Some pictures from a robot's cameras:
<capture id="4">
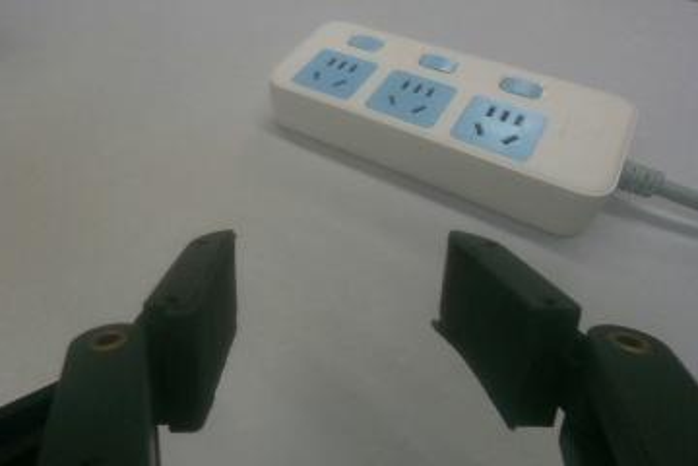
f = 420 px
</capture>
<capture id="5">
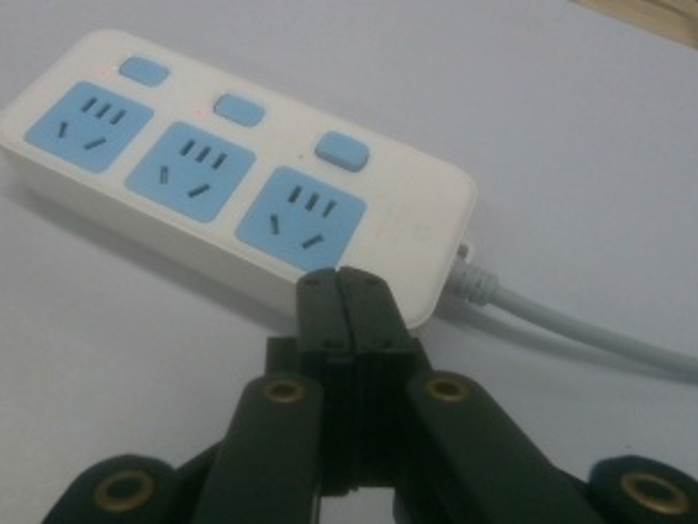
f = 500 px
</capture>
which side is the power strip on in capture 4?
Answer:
Right
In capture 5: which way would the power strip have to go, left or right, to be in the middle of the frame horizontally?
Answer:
Right
